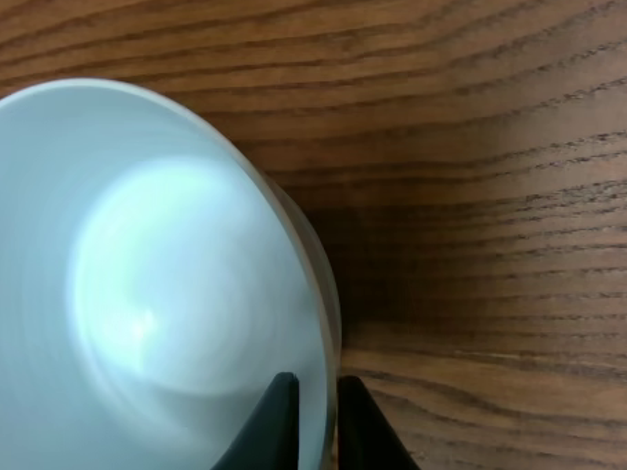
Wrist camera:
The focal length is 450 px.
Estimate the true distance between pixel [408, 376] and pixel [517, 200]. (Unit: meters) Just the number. 0.055
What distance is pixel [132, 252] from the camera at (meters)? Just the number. 0.140
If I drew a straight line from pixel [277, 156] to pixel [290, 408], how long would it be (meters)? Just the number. 0.076
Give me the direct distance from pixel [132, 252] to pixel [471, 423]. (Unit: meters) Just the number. 0.110
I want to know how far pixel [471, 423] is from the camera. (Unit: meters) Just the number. 0.117
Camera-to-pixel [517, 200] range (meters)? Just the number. 0.110
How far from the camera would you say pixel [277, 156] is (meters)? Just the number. 0.131
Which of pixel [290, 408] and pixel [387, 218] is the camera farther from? pixel [387, 218]
